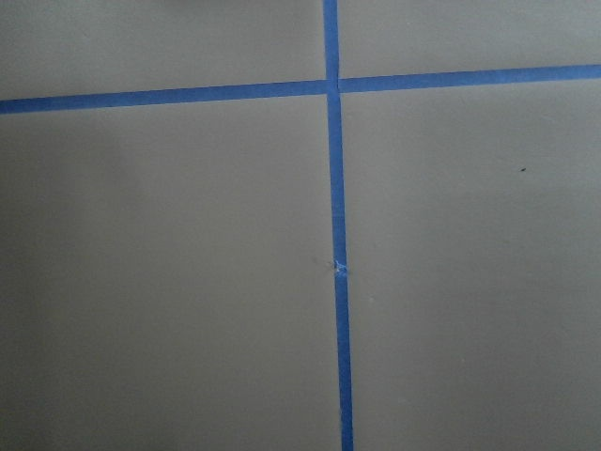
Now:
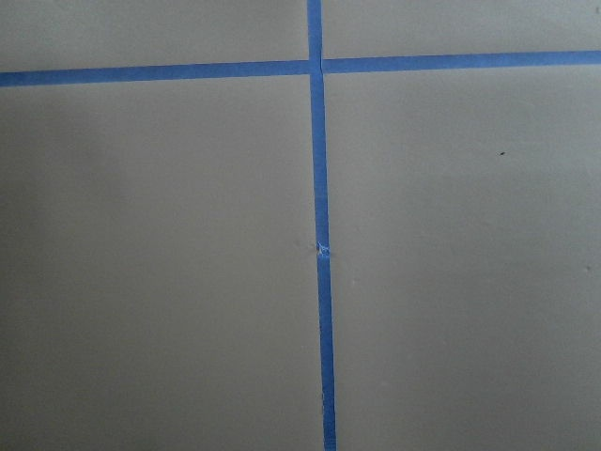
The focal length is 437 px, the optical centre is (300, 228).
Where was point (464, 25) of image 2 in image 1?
[483, 41]
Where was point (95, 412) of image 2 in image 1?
[120, 424]
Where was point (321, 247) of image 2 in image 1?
[339, 265]
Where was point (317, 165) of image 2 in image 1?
[335, 184]
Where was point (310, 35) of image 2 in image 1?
[326, 55]
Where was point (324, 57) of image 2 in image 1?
[341, 77]
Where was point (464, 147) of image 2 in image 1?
[483, 164]
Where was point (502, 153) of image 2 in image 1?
[523, 169]
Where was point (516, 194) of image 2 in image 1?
[538, 210]
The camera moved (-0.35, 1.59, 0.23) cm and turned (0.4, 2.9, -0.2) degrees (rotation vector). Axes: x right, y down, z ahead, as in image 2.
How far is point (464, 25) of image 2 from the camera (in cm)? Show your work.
In image 1: (483, 41)
Lens distortion: small
Corrected for the turn = (483, 41) rotated by (-0.4, -2.9, 0.2) degrees = (458, 49)
Parallax in y = 49 - 25 = 24 px
Pixels from centre = 49 - 228 = -179 px
Depth = (focal length · move down - pixels from centre · move ahead) / parallax = (437 · 1.59 - (-179) · 0.23) / 24 = (694.83 - (-41.17)) / 24 = 736 / 24 = 30.7 cm
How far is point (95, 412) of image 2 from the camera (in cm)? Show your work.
In image 1: (120, 424)
Lens distortion: small
Corrected for the turn = (120, 424) rotated by (-0.4, -2.9, 0.2) degrees = (92, 431)
Parallax in y = 431 - 412 = 19 px
Pixels from centre = 431 - 228 = 203 px
Depth = (focal length · move down - pixels from centre · move ahead) / parallax = (437 · 1.59 - 203 · 0.23) / 19 = (694.83 - 46.69) / 19 = 648.14 / 19 = 34.1 cm
